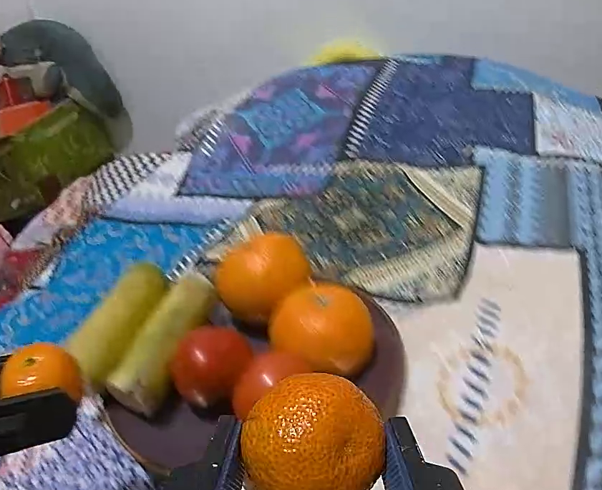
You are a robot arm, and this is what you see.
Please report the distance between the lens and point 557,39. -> 1084 mm
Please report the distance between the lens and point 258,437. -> 99 mm
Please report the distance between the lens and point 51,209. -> 1075 mm
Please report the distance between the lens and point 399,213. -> 405 mm
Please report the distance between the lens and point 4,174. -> 1343 mm
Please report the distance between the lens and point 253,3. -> 1289 mm
